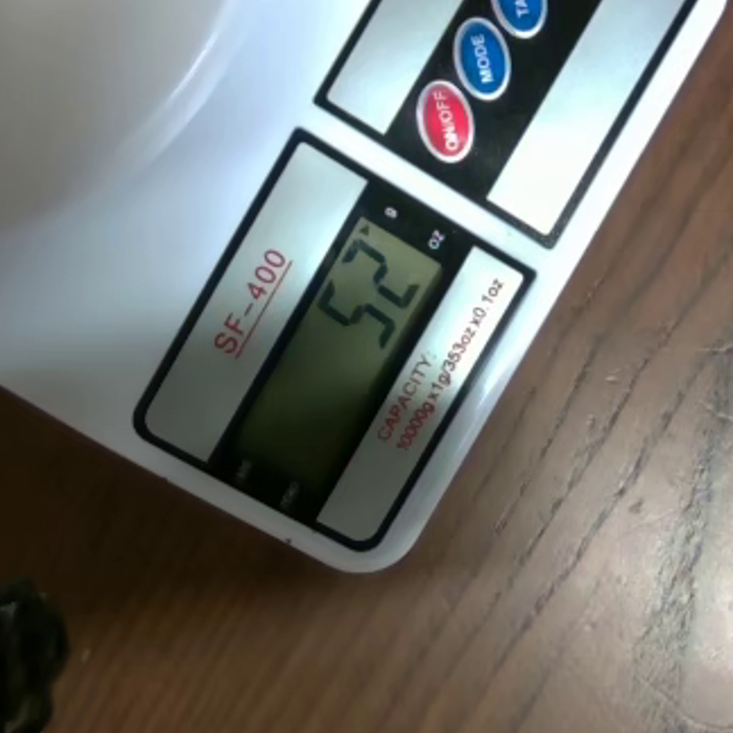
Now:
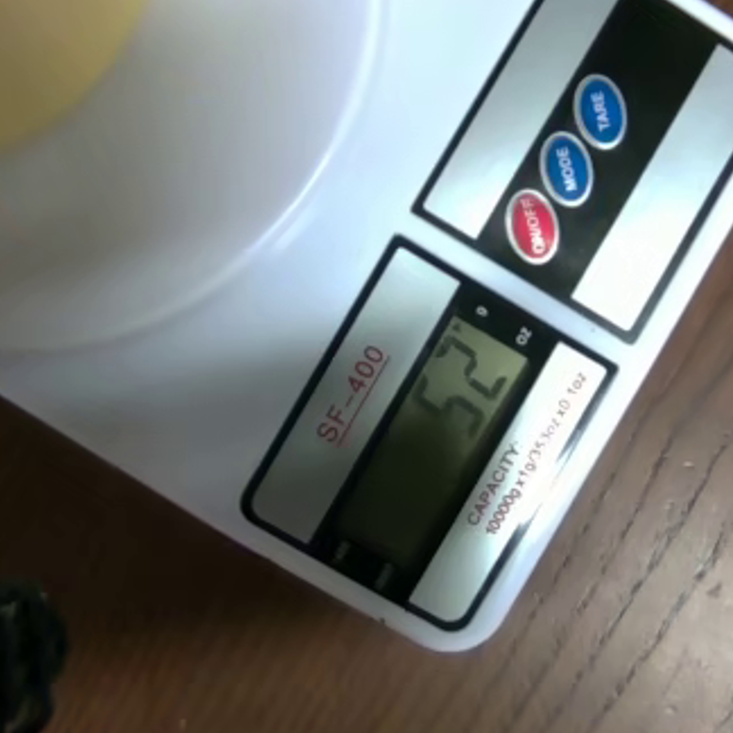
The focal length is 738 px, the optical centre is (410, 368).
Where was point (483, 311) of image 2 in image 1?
[392, 212]
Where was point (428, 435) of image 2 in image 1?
[335, 345]
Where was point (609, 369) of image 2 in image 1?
[526, 276]
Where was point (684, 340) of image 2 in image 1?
[608, 249]
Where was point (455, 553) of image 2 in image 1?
[365, 470]
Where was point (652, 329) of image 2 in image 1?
[572, 232]
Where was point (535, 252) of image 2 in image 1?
[448, 149]
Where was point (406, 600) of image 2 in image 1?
[313, 520]
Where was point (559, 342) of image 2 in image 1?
[474, 247]
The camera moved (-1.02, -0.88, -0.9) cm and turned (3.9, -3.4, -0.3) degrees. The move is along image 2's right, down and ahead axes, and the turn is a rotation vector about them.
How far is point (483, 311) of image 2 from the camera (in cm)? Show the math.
In image 1: (392, 212)
Lens distortion: small
Without the rotation = (392, 212) rotated by (-3.9, 3.4, 0.3) degrees = (436, 264)
Disparity in x = 436 - 483 = -47 px
Pixels from centre = 436 - 410 = 26 px
Depth = (focal length × move right - pixels from centre × move ahead) / disparity = (738 × (-1.02) - 26 × (-0.9)) / (-47) = (-752.76 - (-23.4)) / (-47) = -729.36 / (-47) = 15.5 cm
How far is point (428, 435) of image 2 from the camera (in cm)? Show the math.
In image 1: (335, 345)
Lens distortion: small
Without the rotation = (335, 345) rotated by (-3.9, 3.4, 0.3) degrees = (379, 395)
Disparity in x = 379 - 428 = -49 px
Pixels from centre = 379 - 410 = -31 px
Depth = (focal length × move right - pixels from centre × move ahead) / disparity = (738 × (-1.02) - (-31) × (-0.9)) / (-49) = (-752.76 - 27.9) / (-49) = -780.66 / (-49) = 15.9 cm
